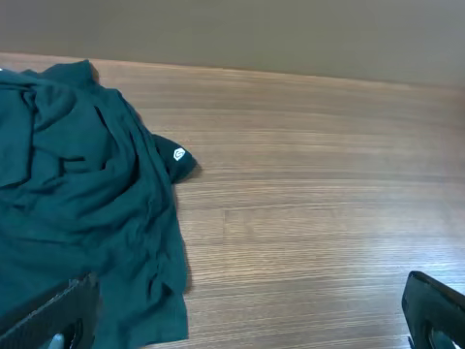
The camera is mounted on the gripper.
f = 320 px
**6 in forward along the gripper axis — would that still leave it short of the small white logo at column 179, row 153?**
yes

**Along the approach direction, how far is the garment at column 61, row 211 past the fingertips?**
21.8 cm

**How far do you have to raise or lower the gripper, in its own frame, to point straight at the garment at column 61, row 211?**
11.4 cm down

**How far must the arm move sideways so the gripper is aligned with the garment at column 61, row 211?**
21.1 cm left

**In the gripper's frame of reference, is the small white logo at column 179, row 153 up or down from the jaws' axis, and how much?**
10.3 cm down

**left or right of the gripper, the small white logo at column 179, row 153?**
left

